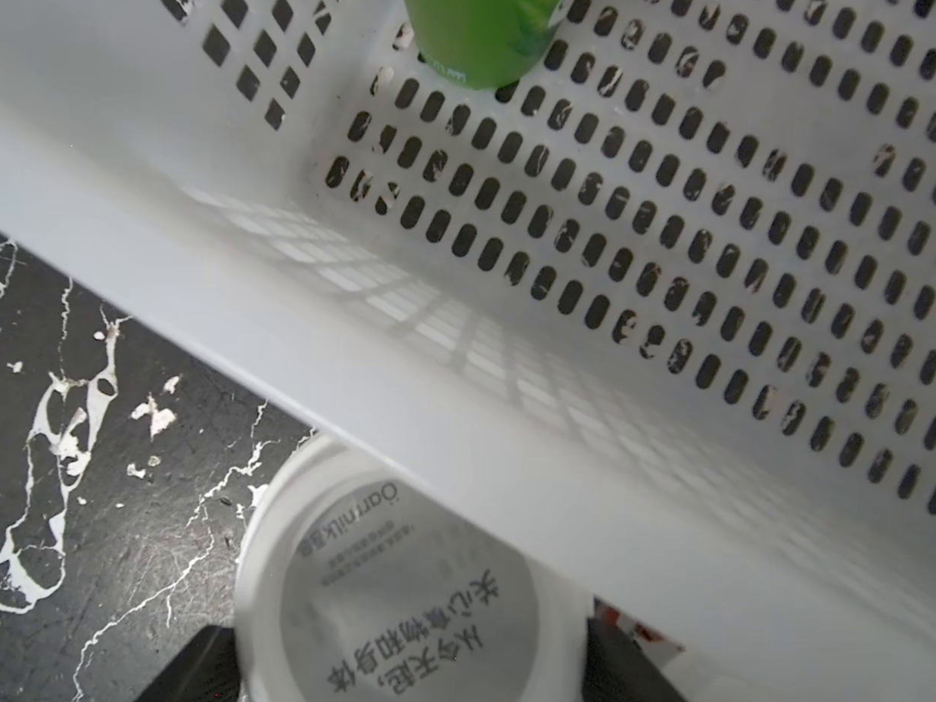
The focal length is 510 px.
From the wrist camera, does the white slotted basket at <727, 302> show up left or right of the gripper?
Measured against the claw, the white slotted basket at <727, 302> lies right.

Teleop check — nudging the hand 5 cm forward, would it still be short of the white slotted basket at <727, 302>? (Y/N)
Y

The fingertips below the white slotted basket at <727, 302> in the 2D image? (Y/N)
Y.

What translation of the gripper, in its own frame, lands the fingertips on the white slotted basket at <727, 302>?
The hand-frame displacement from the fingertips to the white slotted basket at <727, 302> is 9.9 cm to the right, 3.2 cm up and 8.9 cm forward.

